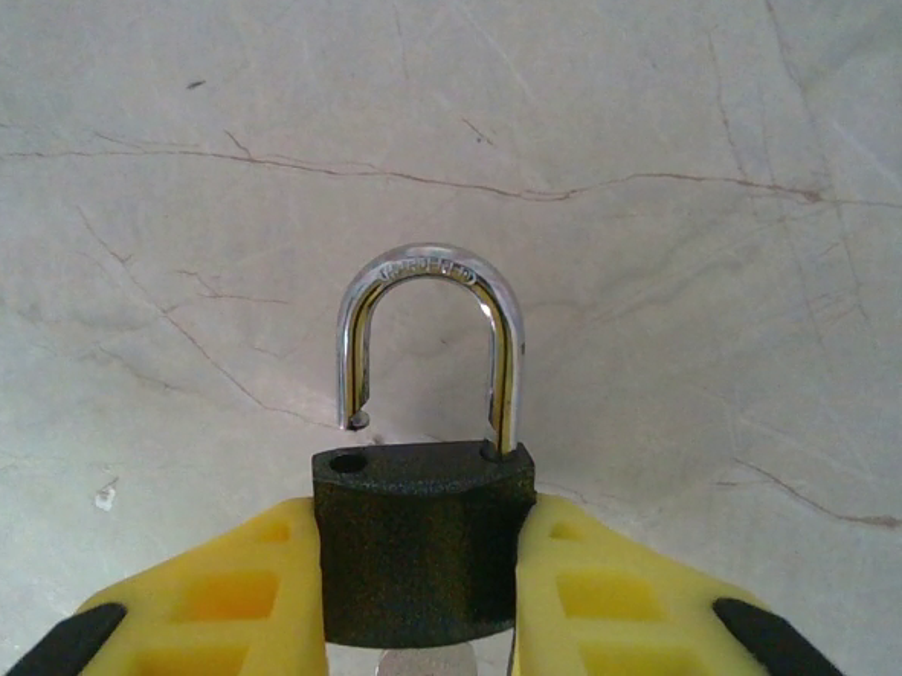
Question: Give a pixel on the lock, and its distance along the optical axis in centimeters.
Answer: (x=417, y=545), 7.9 centimeters

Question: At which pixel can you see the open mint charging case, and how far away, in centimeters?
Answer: Not in frame

